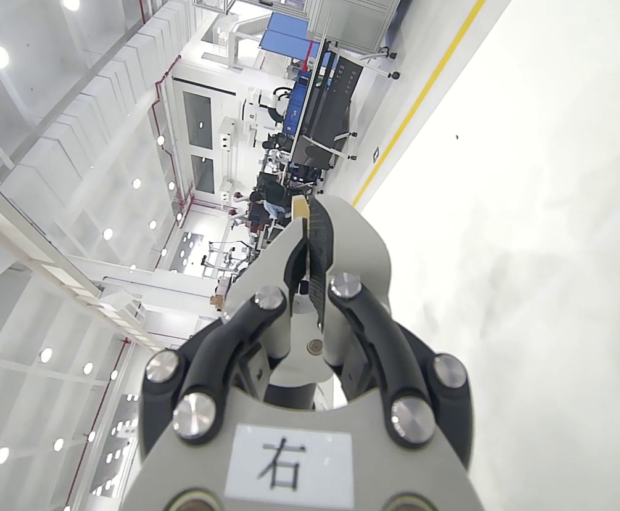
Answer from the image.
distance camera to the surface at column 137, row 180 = 5.06 meters
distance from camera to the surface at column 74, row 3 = 3.00 meters
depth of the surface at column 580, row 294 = 0.19 meters
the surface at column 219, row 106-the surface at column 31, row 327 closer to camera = the surface at column 31, row 327
